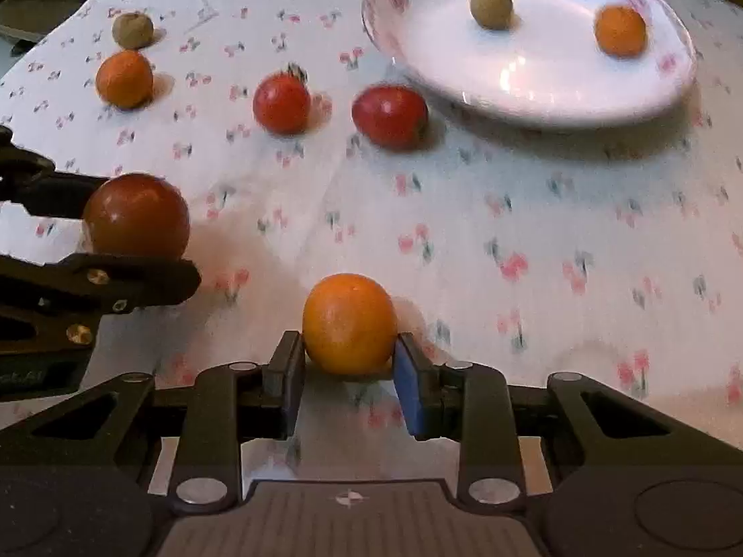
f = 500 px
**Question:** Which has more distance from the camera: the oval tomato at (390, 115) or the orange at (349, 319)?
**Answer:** oval tomato

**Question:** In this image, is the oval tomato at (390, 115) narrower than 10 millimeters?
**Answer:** no

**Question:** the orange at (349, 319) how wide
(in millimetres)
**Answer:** 27

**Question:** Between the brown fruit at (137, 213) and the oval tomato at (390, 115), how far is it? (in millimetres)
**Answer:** 112

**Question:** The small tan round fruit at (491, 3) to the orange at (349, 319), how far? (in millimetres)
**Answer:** 208

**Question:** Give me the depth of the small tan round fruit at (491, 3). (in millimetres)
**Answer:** 255

